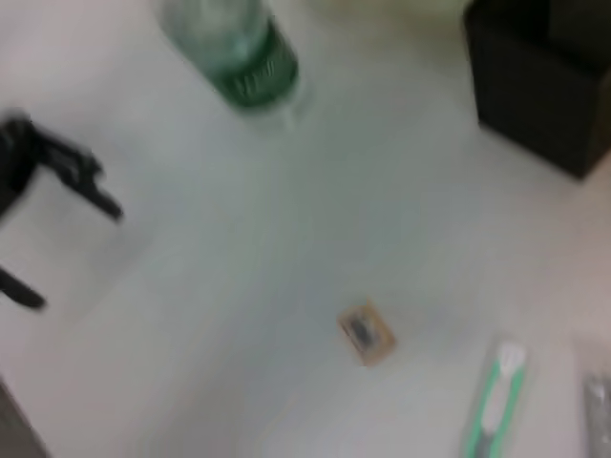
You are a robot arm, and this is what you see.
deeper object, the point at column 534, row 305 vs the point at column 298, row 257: point at column 298, row 257
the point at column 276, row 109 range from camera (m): 0.39
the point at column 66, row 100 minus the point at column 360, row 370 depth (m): 0.15
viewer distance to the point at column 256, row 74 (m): 0.36
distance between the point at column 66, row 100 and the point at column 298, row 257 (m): 0.26
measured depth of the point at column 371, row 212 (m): 0.36
